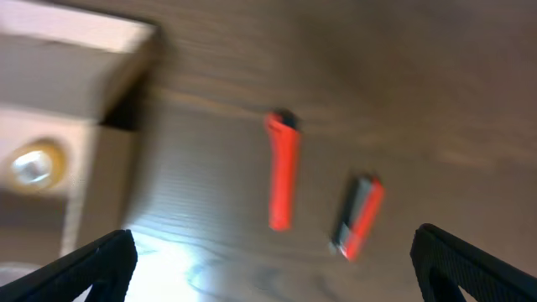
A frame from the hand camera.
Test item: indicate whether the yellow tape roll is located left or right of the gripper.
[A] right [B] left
B
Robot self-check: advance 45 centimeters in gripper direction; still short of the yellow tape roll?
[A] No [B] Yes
A
